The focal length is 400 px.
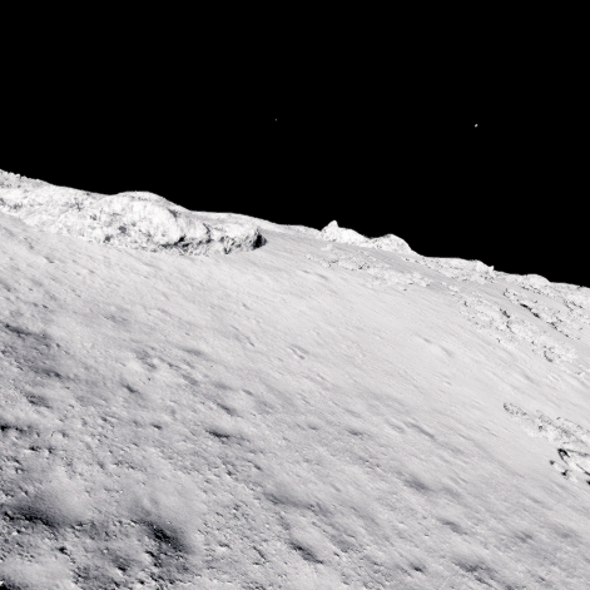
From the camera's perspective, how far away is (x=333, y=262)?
2911 cm

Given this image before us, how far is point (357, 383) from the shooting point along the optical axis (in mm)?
14463

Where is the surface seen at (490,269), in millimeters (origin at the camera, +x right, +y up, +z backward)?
(27687, 3412, -55213)

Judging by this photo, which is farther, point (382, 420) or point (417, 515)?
point (382, 420)

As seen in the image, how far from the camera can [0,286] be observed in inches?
507

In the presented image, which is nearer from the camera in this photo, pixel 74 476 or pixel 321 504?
pixel 74 476

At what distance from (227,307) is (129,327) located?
17.2 ft

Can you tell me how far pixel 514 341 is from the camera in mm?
23964

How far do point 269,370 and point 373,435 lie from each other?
3943mm

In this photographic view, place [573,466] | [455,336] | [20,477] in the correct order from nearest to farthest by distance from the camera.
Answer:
[20,477] < [573,466] < [455,336]

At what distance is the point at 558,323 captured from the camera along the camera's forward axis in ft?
104

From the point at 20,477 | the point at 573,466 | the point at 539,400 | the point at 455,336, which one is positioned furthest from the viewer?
the point at 455,336

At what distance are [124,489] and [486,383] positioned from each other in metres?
16.5

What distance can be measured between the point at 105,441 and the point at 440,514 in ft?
24.5

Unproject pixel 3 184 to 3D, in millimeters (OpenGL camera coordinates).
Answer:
(-18086, 6794, -26192)

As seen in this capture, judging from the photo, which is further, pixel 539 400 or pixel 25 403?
pixel 539 400

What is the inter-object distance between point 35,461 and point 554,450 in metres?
16.3

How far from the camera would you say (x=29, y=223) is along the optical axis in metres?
20.7

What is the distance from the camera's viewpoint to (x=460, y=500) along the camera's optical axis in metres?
9.86

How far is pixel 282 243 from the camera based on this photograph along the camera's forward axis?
30.6 metres

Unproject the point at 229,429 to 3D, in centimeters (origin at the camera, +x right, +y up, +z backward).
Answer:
(-151, -319, -949)

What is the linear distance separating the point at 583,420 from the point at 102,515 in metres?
20.4

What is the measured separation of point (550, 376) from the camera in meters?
21.4
